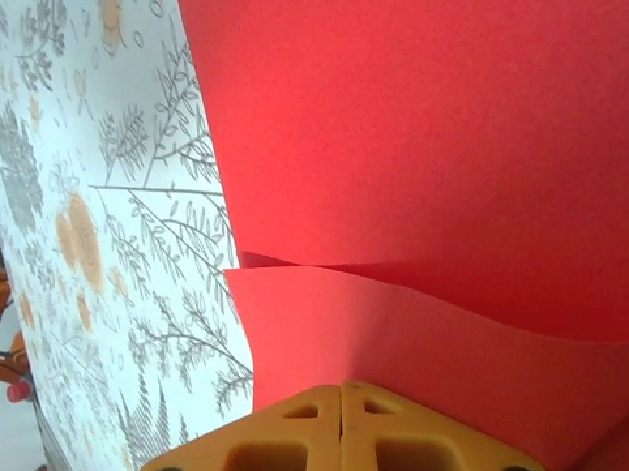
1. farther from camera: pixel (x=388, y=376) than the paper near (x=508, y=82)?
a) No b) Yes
b
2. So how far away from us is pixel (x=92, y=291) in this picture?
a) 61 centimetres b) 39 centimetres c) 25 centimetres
c
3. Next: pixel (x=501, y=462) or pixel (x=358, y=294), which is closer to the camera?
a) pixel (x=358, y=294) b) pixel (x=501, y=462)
b
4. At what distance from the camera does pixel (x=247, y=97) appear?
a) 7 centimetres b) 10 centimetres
b
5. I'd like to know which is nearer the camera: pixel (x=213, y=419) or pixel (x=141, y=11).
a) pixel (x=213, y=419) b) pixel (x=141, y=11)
b
